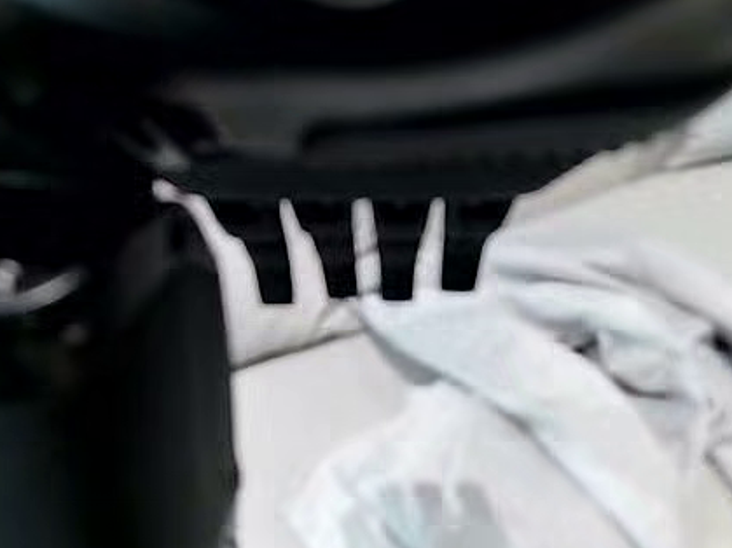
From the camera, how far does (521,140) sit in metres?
0.064

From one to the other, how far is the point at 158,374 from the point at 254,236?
0.180ft

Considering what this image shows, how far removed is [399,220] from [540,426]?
241mm

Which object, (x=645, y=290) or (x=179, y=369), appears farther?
(x=645, y=290)

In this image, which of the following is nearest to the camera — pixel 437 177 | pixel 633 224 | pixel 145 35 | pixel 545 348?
pixel 145 35

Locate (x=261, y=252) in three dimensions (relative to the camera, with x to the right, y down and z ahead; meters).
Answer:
(-0.025, -0.005, 0.126)

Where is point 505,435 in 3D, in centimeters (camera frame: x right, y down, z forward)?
(9.0, 10.4, 32.9)

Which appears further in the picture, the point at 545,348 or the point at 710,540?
the point at 545,348

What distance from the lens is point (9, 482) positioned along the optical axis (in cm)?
6.0

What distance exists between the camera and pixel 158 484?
0.232ft

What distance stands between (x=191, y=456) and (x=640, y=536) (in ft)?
0.918

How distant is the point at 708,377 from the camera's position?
12.38 inches

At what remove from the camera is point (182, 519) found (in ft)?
0.253

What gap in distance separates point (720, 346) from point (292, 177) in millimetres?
362

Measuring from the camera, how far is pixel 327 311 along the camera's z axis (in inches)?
20.61

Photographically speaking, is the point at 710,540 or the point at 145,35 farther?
the point at 710,540

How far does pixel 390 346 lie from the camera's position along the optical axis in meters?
0.484

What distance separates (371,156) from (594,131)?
0.087ft

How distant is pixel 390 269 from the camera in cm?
15.1

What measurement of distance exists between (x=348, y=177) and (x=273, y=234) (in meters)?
0.053

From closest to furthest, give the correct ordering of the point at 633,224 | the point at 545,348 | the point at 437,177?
the point at 437,177, the point at 545,348, the point at 633,224

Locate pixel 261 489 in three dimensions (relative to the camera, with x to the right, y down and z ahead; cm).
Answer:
(-8.2, 16.9, 40.3)

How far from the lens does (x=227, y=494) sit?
95mm
